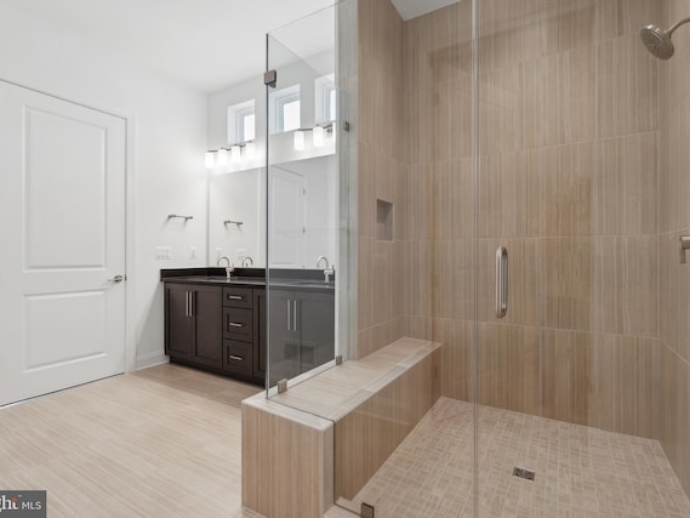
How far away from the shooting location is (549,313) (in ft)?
4.69

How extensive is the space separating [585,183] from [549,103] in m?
0.35

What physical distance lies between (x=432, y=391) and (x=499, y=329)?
380 millimetres

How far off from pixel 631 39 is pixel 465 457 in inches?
67.4

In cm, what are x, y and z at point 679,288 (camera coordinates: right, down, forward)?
(118, 10, 123)

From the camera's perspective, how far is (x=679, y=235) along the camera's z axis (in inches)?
48.0

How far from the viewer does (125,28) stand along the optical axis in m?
2.81

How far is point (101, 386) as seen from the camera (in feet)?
9.43

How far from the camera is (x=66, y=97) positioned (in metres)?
2.82

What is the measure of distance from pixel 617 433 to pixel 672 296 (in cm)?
55

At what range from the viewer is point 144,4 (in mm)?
2526

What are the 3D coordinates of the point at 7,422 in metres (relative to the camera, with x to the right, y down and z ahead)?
(-2.10, 1.02, 2.23)

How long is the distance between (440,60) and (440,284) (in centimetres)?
94

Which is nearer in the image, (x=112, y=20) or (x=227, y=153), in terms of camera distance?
(x=112, y=20)

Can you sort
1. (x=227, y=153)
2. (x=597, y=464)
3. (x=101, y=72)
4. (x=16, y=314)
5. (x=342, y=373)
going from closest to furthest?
1. (x=597, y=464)
2. (x=342, y=373)
3. (x=16, y=314)
4. (x=101, y=72)
5. (x=227, y=153)

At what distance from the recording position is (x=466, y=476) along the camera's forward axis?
1311 millimetres

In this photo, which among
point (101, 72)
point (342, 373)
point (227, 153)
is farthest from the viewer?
point (227, 153)

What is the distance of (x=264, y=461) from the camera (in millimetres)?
1407

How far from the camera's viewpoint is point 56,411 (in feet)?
7.86

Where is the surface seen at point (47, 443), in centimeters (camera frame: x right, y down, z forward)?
(-164, 102, 198)

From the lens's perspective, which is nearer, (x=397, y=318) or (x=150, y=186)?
(x=397, y=318)

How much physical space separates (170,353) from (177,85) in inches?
107

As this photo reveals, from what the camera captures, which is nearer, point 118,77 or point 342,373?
point 342,373
